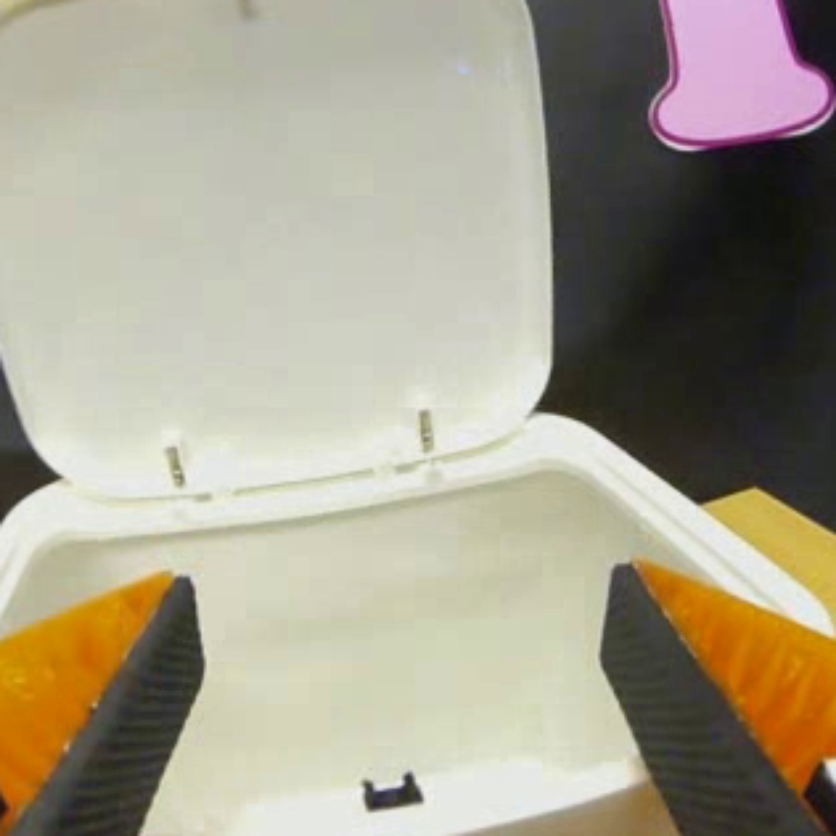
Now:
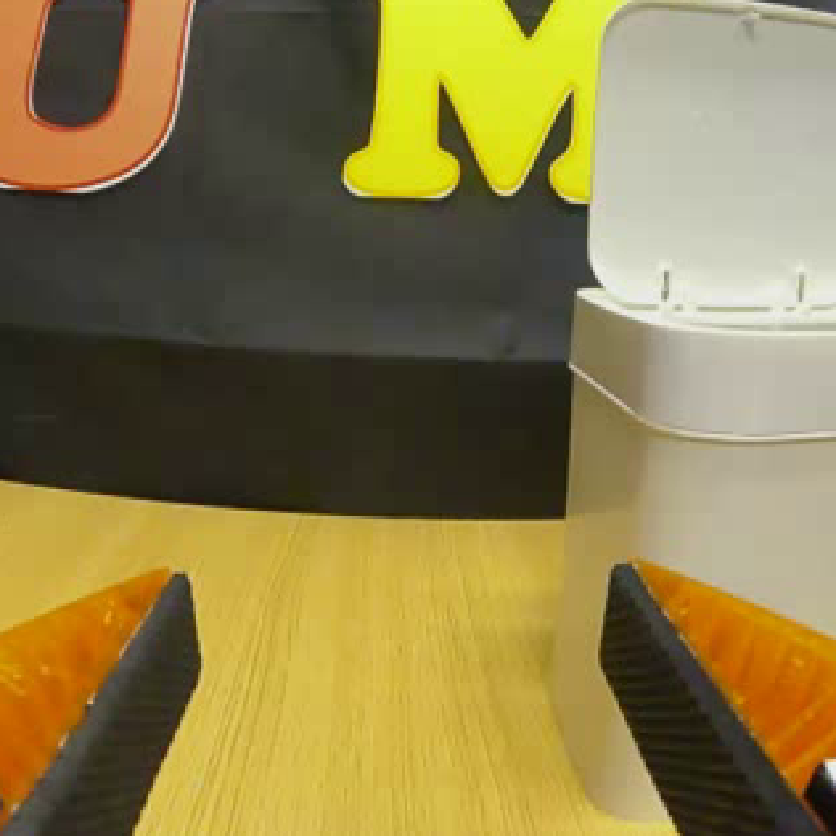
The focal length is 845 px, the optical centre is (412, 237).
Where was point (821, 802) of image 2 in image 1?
on the gripper
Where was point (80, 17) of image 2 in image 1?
out of view
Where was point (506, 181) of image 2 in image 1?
hidden
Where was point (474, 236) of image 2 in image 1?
hidden
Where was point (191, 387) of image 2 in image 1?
out of view
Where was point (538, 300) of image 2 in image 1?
hidden
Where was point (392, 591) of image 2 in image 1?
hidden
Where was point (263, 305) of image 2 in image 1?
out of view
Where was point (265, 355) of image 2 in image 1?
out of view
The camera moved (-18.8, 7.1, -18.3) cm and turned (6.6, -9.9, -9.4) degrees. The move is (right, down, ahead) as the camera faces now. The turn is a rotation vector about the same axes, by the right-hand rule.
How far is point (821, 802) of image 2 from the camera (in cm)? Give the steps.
Same point in image 1: it moves with the camera, so can't triangulate
Depth by eye: about 6.5 cm
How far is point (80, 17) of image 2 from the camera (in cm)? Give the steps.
Same point in image 1: out of view, so can't triangulate
Depth by eye: about 75.3 cm
